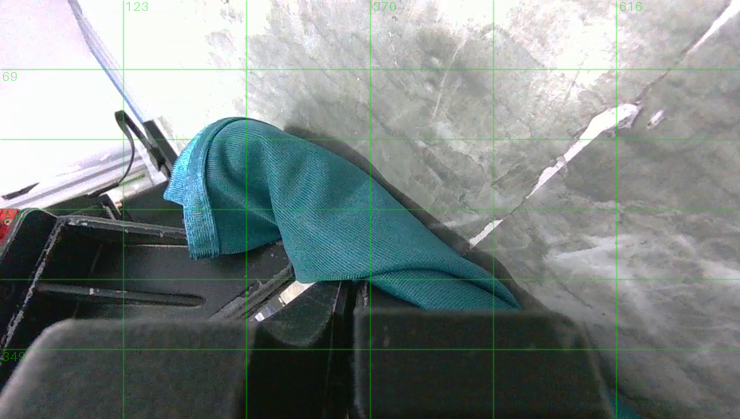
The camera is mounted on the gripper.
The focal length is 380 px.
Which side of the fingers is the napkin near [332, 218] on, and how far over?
left: 0.8 centimetres
